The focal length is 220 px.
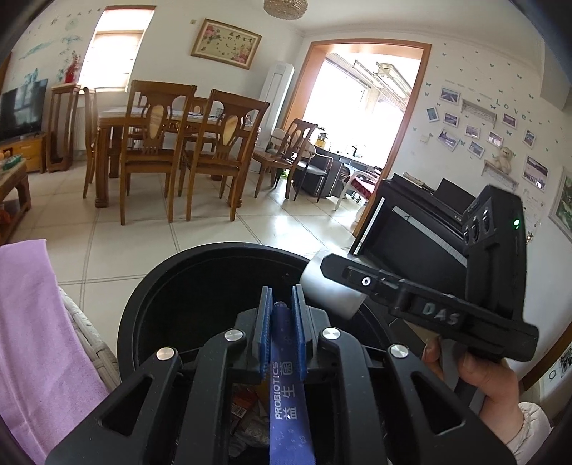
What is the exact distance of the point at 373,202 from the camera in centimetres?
195.7

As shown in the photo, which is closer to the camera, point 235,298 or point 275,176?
point 235,298

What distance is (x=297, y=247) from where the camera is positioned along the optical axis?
2.033 metres

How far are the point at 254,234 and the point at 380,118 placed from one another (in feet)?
13.962

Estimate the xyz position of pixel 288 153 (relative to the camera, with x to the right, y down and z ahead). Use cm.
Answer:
(10.4, -122.6, 295.7)

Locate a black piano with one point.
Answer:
[411, 222]

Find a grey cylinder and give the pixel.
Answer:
(329,290)

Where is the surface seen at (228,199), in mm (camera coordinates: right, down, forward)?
(-582, -451, 2393)

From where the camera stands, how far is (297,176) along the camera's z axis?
314.5cm

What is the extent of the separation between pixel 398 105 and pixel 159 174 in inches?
191.94

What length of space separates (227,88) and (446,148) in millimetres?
3295

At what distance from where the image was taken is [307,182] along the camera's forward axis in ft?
11.120

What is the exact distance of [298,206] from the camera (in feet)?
9.723

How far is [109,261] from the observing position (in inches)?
43.47

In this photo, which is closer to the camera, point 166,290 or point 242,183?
point 166,290

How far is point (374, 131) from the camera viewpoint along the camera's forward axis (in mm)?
4302

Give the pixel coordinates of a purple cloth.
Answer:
(29, 322)

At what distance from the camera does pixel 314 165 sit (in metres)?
3.246

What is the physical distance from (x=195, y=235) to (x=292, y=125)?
2168 mm

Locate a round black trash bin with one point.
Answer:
[179,272]
